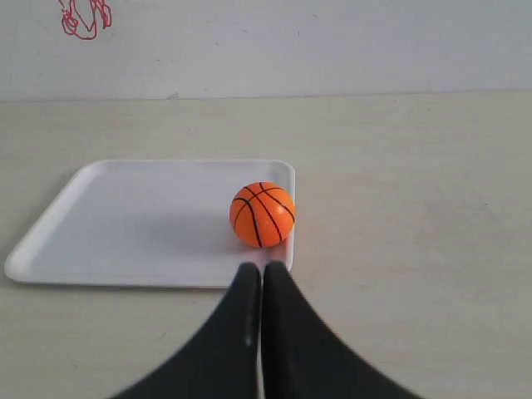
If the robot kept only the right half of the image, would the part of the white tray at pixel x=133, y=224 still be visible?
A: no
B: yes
A
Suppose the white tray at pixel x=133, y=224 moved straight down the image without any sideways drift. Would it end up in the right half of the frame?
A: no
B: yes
A
